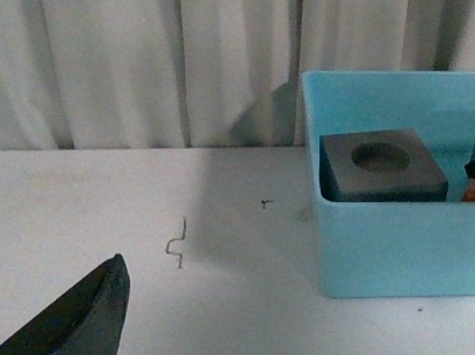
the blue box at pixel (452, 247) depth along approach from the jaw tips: 233 millimeters
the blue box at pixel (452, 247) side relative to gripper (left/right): right
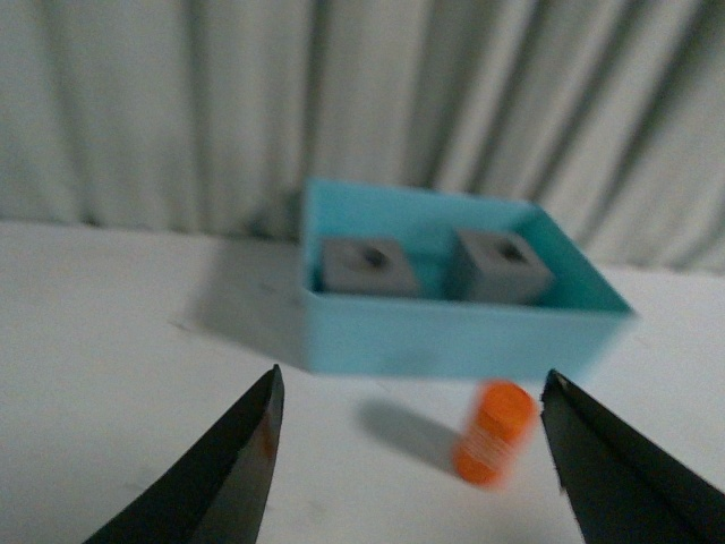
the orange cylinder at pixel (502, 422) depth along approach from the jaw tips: 147 millimeters
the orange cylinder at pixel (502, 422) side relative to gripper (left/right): right
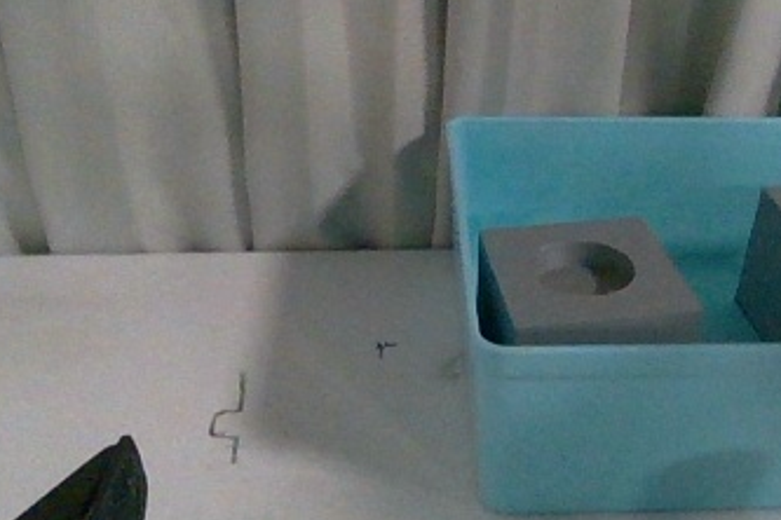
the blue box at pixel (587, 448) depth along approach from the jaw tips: 234 millimeters
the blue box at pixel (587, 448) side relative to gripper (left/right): right
